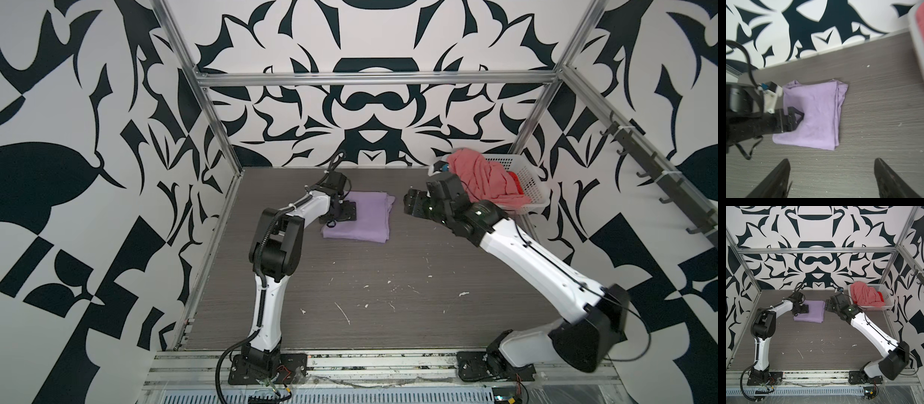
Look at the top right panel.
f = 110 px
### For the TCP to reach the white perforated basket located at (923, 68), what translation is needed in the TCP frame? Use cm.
right: 20.1 centimeters, up: 3.6 centimeters, forward: 17.9 centimeters

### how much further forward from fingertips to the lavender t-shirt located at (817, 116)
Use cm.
27.1 centimeters

